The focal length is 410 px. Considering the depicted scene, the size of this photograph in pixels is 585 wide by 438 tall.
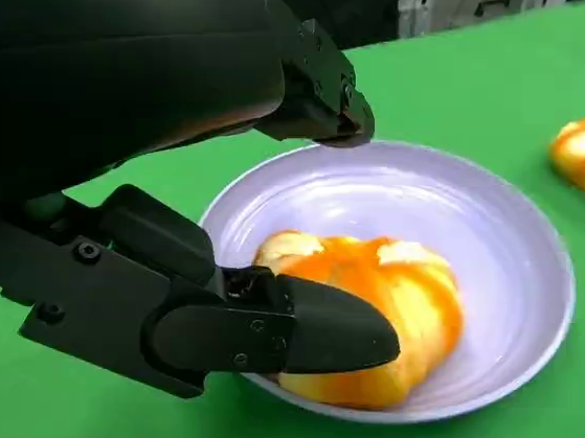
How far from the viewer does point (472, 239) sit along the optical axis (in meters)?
0.247

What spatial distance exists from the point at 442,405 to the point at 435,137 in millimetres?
242

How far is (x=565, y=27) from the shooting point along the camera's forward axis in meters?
0.534

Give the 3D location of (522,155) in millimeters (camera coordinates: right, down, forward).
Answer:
(180, -50, 320)

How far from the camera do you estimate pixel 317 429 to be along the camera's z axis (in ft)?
0.576

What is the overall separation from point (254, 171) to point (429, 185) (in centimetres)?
11.8

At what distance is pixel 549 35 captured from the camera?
20.45 inches

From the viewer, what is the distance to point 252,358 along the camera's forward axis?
10.0cm

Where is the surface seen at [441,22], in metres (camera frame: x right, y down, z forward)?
(1.081, -1.437, 2.979)

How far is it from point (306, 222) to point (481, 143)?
0.174 metres

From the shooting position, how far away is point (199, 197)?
0.313 metres

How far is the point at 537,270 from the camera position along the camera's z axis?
0.214 meters

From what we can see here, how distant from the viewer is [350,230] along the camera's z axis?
0.264 meters

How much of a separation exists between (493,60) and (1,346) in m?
0.529

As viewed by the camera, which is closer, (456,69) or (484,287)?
(484,287)

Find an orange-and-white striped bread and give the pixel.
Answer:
[382, 301]

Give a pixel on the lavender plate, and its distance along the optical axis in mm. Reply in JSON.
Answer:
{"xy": [496, 230], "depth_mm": 244}

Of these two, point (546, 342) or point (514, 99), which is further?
point (514, 99)
